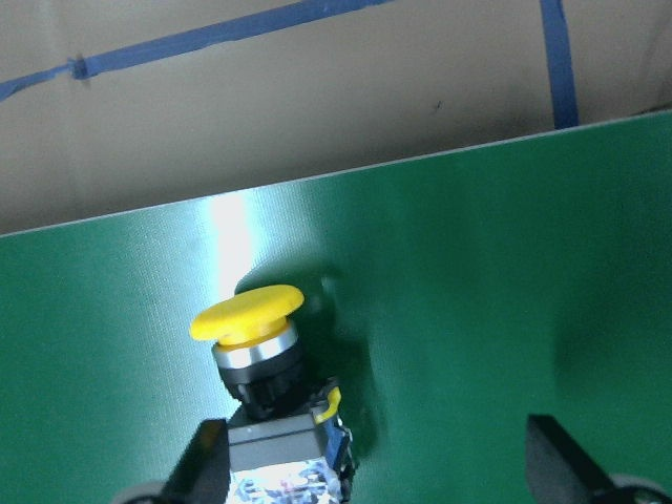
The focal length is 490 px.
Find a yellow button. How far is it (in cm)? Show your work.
Location: (248, 319)
Opposite edges: (196, 338), (303, 297)
Apparent span = √((303 − 196)² + (338 − 297)²) = 115 px
Physical span ≈ 3.9 cm
Distance from the camera = focal length × physical span ÷ apparent span = 490 × 3.9 ÷ 115 = 16.6 cm
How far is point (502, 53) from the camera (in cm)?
22.3
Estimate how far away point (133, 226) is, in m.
0.19
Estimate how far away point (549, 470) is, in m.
0.13
